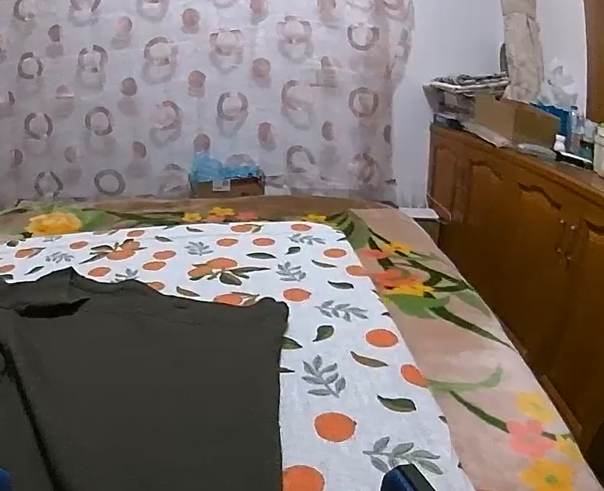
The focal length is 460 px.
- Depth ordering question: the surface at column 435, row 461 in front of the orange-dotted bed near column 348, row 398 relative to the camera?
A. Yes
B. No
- A.
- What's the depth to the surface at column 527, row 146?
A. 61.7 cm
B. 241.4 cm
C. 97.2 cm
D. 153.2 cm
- D.
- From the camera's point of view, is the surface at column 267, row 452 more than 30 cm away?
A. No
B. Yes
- A.
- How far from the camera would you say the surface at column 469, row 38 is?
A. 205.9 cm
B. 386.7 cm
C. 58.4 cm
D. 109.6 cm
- A.
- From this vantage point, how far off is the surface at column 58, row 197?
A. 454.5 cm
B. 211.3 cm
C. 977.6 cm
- B.
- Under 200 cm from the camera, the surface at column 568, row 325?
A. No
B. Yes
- B.
